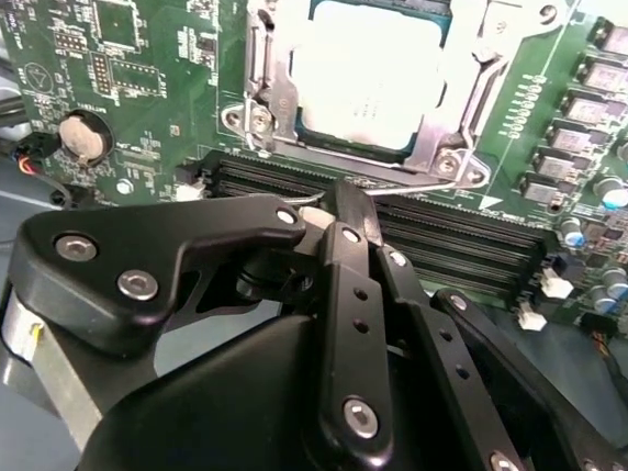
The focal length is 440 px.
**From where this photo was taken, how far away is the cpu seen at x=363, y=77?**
That's 14.1 centimeters.

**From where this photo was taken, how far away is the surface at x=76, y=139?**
That's 18.6 centimeters.

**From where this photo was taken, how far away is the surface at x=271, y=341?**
That's 8.2 centimeters.

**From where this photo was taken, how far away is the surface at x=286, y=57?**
That's 14.3 centimeters.

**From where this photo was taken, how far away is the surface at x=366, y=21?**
That's 13.0 centimeters.

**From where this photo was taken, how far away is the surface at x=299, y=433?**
That's 6.6 centimeters.

